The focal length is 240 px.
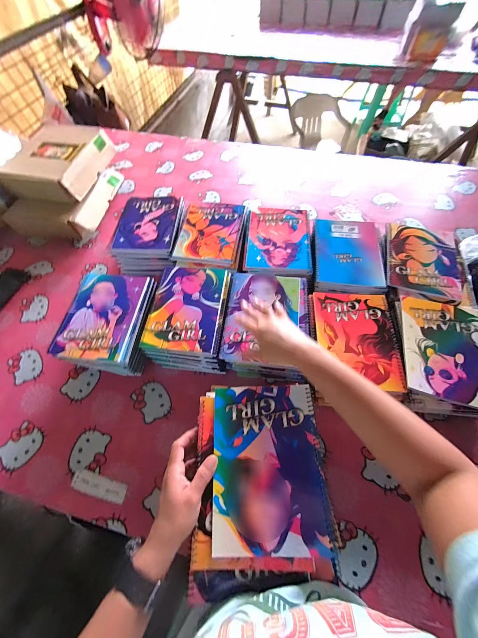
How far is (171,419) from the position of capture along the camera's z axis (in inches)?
19.40

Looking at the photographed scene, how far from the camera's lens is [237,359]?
1.475ft

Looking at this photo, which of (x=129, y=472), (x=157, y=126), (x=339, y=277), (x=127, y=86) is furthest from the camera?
(x=157, y=126)

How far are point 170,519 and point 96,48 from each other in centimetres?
208.0

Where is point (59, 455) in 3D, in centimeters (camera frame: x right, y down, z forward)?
(-35.5, 26.9, 47.2)

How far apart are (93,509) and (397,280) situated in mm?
752

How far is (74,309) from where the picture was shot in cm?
51.1

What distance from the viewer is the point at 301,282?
1.723 feet

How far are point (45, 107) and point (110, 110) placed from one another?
11.54 inches

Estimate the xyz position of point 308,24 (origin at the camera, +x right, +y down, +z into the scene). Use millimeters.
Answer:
(477, -2010, 1633)

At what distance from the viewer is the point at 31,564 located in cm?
101.5

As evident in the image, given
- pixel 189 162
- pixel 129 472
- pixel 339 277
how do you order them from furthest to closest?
pixel 189 162 > pixel 339 277 > pixel 129 472

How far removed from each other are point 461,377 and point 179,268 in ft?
1.916

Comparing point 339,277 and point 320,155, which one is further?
point 320,155

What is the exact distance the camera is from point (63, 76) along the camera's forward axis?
1131 mm

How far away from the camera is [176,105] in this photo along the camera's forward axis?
1878mm

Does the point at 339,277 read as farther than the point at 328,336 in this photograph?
Yes

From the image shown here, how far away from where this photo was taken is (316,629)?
0.202 metres

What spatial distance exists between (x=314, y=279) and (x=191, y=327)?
29.4cm

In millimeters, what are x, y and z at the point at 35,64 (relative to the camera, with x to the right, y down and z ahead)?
(-867, -1082, 1021)

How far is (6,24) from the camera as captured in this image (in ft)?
3.781

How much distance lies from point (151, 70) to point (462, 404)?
93.85 inches

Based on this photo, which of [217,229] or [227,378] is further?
[217,229]
